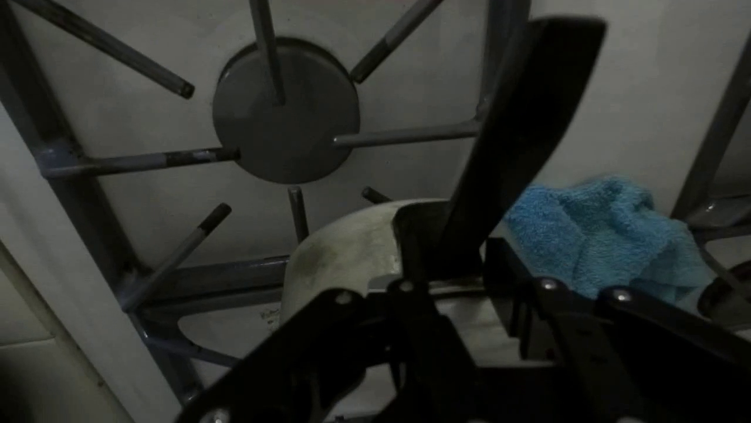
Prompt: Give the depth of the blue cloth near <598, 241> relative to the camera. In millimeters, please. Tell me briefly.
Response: I'd estimate 297 mm.

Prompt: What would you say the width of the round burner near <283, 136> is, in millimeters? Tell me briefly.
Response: About 80 mm across.

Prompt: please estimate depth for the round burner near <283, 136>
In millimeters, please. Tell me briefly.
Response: 247 mm, roughly.

